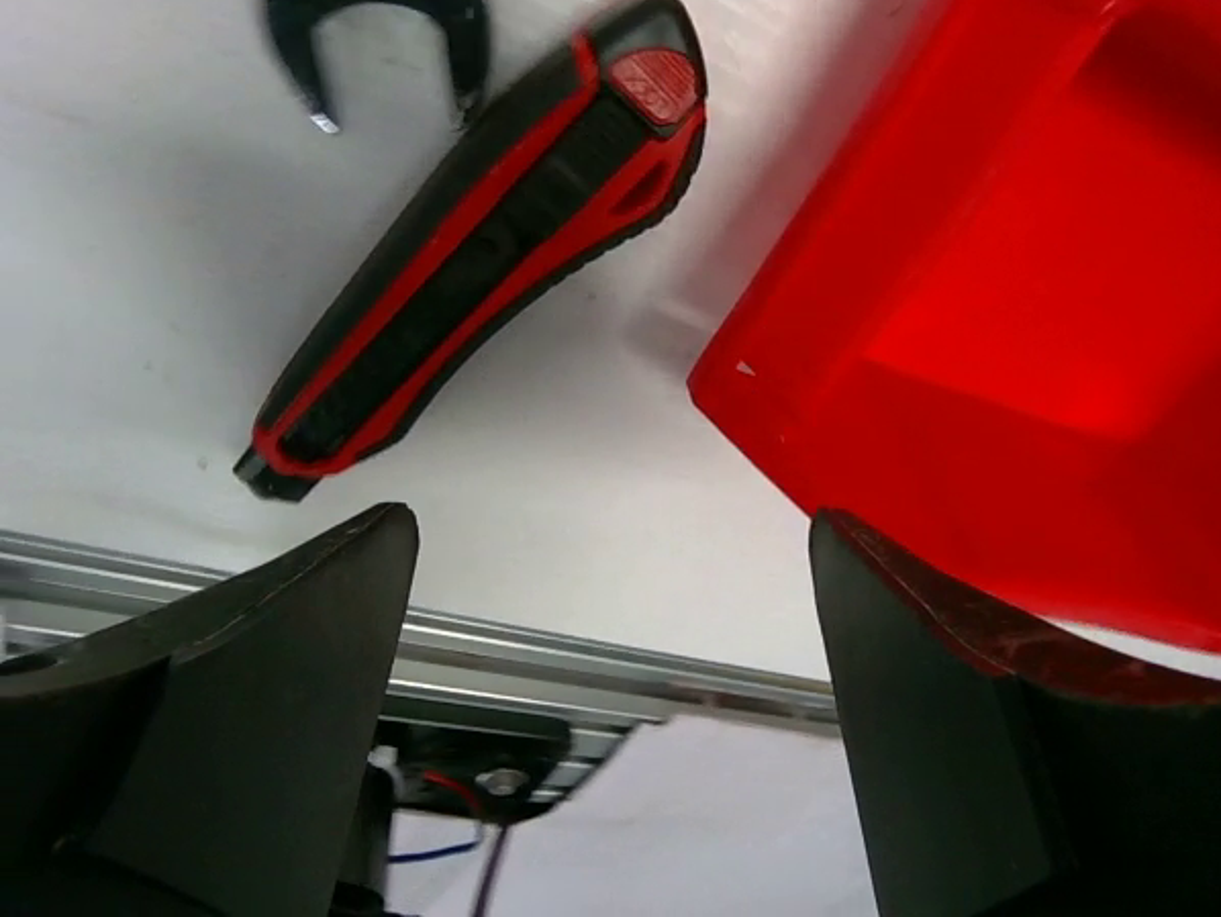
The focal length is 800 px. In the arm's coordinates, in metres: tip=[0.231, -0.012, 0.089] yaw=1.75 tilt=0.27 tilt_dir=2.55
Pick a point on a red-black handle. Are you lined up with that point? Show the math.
Red-black handle: at (582, 156)
Spot straight below the gripper: (565, 318)
Offset right in the picture ≈ 0.005 m
Offset up in the picture ≈ 0.049 m
Picture right, in the arm's axes = (cos(yaw), sin(yaw)) = (cos(1.75), sin(1.75)) = (-0.178, 0.984)
Picture up, in the arm's axes = (-sin(yaw), cos(yaw)) = (-0.984, -0.178)
Move = offset right · picture right + offset up · picture up = 0.005 · (-0.178, 0.984) + 0.049 · (-0.984, -0.178) = (-0.049, -0.004) m
Goal = tip + move = (0.231, -0.012) + (-0.049, -0.004) = (0.182, -0.016) m
Distance to move = √((-0.049)² + (-0.004)²) = 0.049 m
Lined up (within 0.02 m)? 0.049 ≥ 0.02, so no
